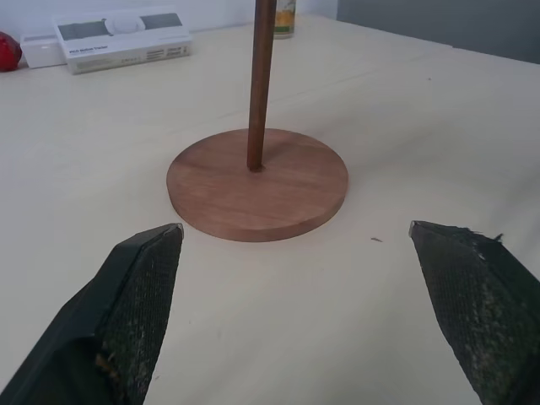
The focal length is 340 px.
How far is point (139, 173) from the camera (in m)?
0.264
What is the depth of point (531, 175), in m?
0.269
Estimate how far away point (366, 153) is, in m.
0.293
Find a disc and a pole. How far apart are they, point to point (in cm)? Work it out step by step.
Disc: pixel (231, 202), depth ≈ 22.0 cm
Pole: pixel (261, 97), depth ≈ 21.0 cm
Gap in the image plane ≈ 7.0 cm
Depth gap = 22.0 - 21.0 = 1.0 cm
Total distance = √(gap in the image plane² + depth gap²) = √(7.0² + 1.0²) = 7.1 cm
